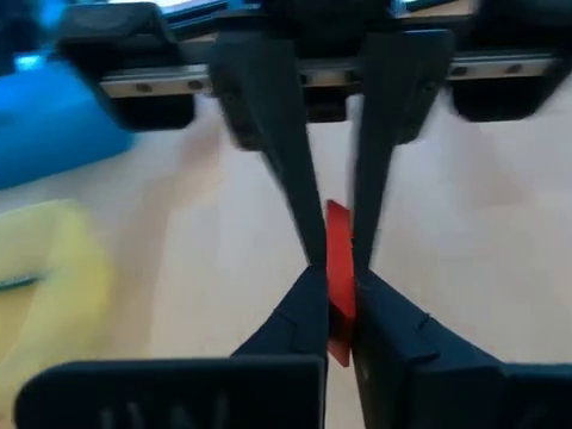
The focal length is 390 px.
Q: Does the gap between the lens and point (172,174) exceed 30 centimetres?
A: yes
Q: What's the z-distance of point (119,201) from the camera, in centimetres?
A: about 38.1 centimetres
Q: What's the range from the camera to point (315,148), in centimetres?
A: about 36.5 centimetres
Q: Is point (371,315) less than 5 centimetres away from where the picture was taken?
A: no
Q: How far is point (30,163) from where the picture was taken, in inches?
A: about 16.7 inches
